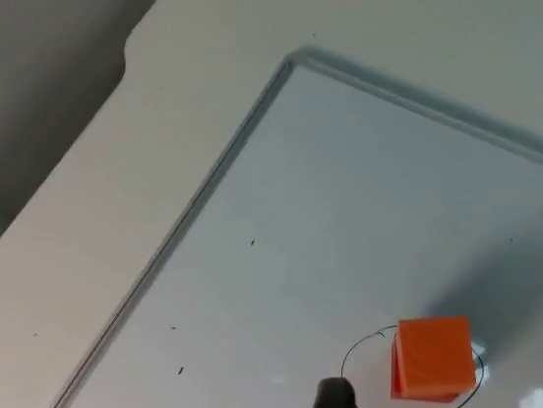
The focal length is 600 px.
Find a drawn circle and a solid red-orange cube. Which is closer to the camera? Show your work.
Drawn circle: pixel (366, 367), depth ~ 52.1 cm
Solid red-orange cube: pixel (434, 347), depth ~ 42.5 cm
Compare the depths: 42.5 < 52.1
Answer: solid red-orange cube
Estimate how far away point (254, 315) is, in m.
0.549
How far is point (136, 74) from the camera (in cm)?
67.0
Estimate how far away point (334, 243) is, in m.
0.566
